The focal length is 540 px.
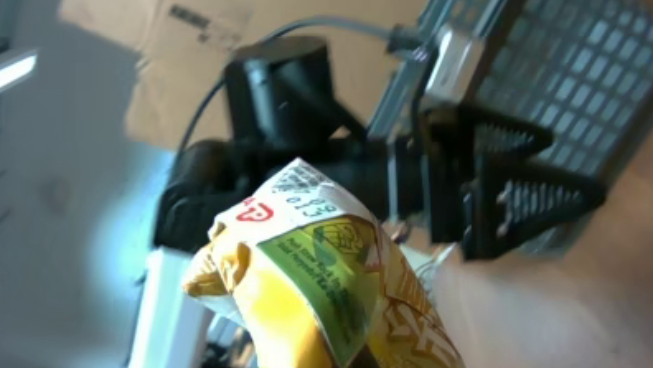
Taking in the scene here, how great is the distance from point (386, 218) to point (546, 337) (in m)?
0.465

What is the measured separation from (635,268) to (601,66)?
0.238 meters

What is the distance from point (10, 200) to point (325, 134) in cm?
446.2

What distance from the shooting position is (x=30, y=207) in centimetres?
412.4

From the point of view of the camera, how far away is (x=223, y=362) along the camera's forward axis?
1.753 feet

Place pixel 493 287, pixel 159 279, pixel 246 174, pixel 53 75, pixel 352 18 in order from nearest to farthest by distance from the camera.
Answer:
pixel 246 174 < pixel 159 279 < pixel 493 287 < pixel 352 18 < pixel 53 75

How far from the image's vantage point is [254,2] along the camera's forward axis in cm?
100.7

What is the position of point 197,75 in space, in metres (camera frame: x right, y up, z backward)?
(-0.260, 0.219, -1.069)

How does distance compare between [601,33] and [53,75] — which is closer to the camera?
[601,33]

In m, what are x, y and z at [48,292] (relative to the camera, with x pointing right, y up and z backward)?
(-2.298, -0.900, -4.399)

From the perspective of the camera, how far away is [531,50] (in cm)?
61.1

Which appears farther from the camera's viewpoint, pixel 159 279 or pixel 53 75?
pixel 53 75

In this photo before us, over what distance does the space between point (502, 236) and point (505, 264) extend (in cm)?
58.9

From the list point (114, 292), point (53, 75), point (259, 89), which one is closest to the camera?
point (259, 89)

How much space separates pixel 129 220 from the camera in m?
4.246

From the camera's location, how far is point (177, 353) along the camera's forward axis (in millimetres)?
446

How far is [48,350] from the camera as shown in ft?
15.017

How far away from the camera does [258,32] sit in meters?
1.029

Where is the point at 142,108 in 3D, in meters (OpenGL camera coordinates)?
(-0.384, 0.158, -1.109)

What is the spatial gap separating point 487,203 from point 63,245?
454.9 cm

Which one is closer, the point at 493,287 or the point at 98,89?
the point at 493,287

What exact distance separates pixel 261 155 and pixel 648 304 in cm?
47.3

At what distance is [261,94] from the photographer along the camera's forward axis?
0.336m
